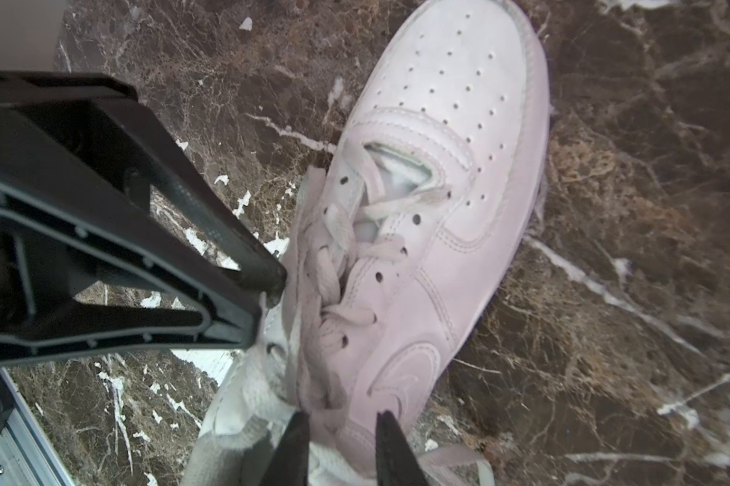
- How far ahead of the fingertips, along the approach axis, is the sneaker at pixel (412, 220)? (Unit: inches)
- Approx. 2.1 inches.
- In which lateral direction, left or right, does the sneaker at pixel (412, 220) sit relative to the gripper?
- Right.
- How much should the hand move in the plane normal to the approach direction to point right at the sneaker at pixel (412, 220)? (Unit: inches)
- Right: 1.1 inches, up: 1.6 inches.
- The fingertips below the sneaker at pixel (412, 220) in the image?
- Yes.
